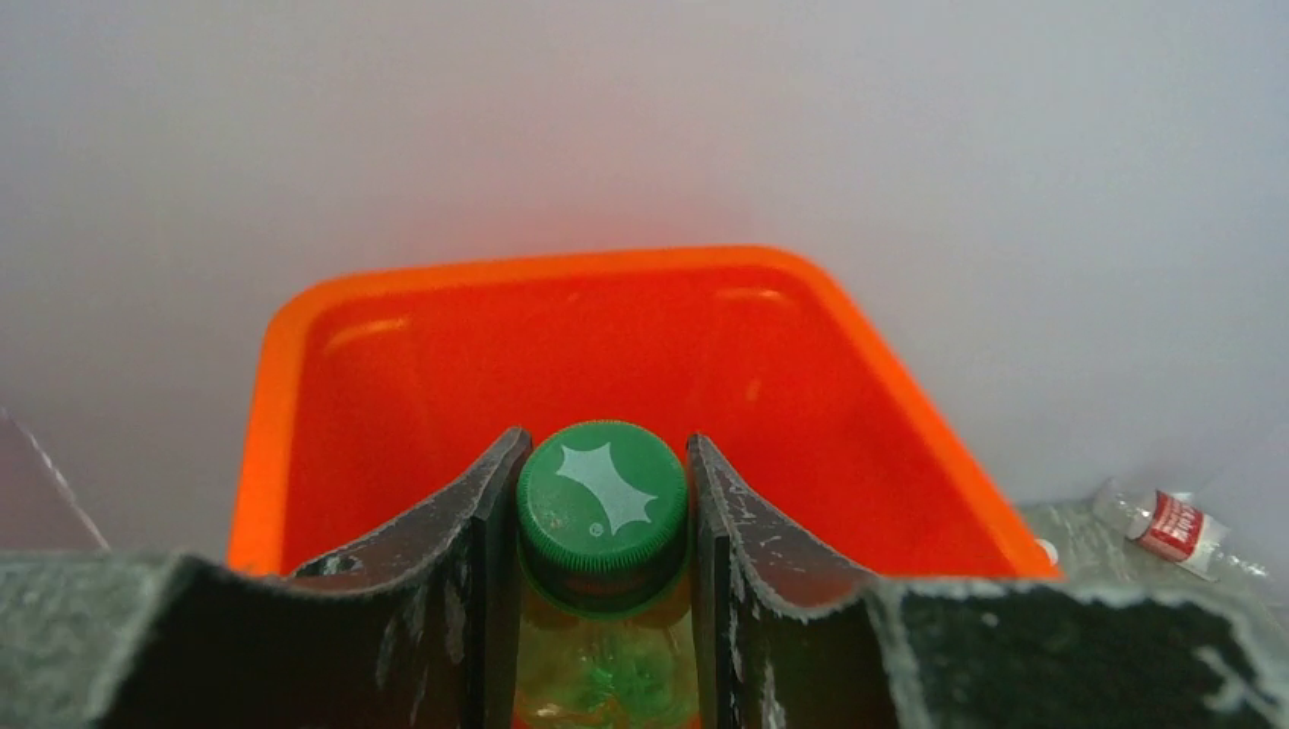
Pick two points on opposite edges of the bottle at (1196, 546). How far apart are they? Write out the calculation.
Physical span ≈ 6.1 cm
Endpoints: (1186, 568), (1212, 518)
Span in pixels = √((1212 - 1186)² + (568 - 518)²) = 56 px
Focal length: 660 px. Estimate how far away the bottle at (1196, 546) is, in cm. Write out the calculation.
Depth = focal length × physical span / span in pixels = 660 × 6.1 / 56 = 71.9 cm
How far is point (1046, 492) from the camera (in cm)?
75.5
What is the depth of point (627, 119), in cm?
37.1
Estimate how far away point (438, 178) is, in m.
0.38
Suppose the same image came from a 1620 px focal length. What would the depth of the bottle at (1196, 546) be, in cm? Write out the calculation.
Depth = focal length × physical span / span in pixels = 1620 × 6.1 / 56 = 176.5 cm
